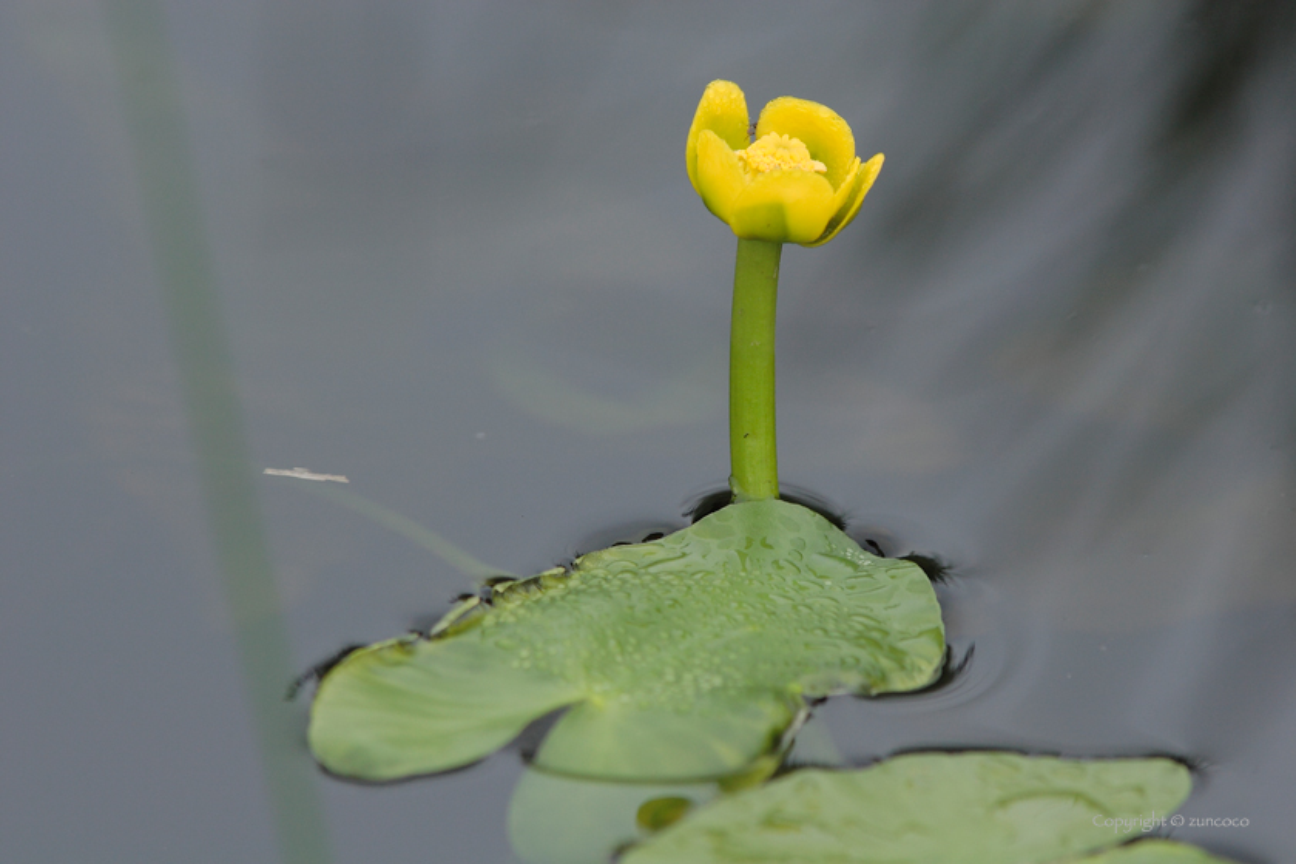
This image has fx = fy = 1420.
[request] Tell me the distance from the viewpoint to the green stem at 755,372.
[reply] The camera is 0.222 m from the green stem at 755,372.
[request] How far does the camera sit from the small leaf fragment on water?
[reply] Roughly 0.236 m from the viewpoint.
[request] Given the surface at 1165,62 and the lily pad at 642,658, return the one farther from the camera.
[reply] The surface at 1165,62 is farther.
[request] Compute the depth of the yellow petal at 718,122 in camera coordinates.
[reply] About 0.222 m.
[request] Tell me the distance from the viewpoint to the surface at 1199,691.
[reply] I'd estimate 0.210 m.
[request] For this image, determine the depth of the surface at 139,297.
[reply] I'd estimate 0.259 m.
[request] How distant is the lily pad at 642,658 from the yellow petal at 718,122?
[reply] ~0.084 m
